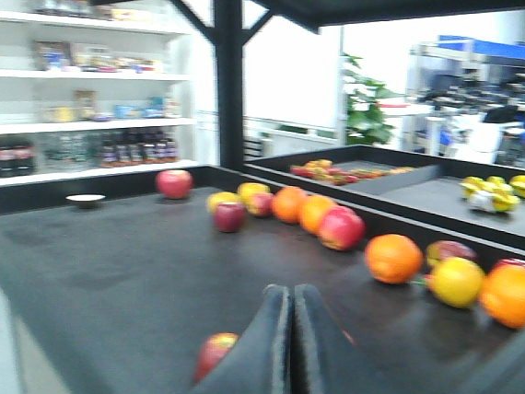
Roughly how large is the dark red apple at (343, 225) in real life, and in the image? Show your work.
True size ≈ 9.5 cm
Opposite edges: (324, 245), (356, 214)
Apparent size = √((356 − 324)² + (245 − 214)²) = 45 px
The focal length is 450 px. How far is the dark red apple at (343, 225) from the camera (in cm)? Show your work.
Distance from the camera = focal length × true size / apparent size = 450 × 9.5 / 45 = 95.0 cm
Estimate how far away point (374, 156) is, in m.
2.001
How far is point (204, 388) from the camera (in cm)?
7.2
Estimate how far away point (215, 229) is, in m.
1.096
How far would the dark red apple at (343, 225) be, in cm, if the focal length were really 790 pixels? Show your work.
Distance from the camera = focal length × true size / apparent size = 790 × 9.5 / 45 = 166.8 cm
